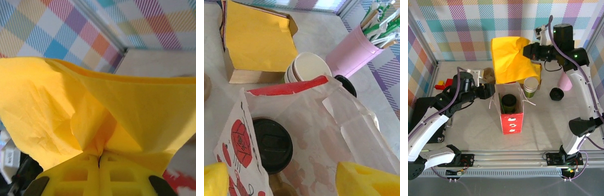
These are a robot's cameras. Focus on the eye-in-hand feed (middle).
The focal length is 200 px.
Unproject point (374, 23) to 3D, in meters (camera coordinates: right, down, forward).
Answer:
(0.183, -0.189, 0.518)

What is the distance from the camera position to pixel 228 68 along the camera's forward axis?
0.436 m

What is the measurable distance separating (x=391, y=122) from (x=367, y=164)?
505 mm

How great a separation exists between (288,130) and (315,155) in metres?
0.062

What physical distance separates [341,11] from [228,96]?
671 millimetres

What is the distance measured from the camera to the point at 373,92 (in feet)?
2.380

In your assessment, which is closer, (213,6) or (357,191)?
(357,191)

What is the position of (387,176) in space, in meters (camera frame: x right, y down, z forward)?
(0.032, 0.030, 0.078)

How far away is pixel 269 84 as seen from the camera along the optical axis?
1.654 ft

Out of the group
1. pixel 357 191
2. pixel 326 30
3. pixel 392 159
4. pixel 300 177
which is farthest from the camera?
pixel 326 30

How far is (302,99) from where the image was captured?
295 mm

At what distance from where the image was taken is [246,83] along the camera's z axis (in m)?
0.469

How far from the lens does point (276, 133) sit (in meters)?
0.308

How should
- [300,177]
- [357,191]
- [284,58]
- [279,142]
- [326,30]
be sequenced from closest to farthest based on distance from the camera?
[357,191] → [279,142] → [300,177] → [284,58] → [326,30]

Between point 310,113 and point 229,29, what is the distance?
0.299m

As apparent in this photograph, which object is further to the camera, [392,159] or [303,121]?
[303,121]

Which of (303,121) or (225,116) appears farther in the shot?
(225,116)

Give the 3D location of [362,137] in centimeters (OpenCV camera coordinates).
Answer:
(7.1, 4.8, 24.3)

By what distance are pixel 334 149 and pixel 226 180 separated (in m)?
0.221

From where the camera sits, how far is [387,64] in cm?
79.3

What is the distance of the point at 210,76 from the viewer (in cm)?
42.9

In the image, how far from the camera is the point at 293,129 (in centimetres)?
34.1

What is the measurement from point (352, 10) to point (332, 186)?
776mm
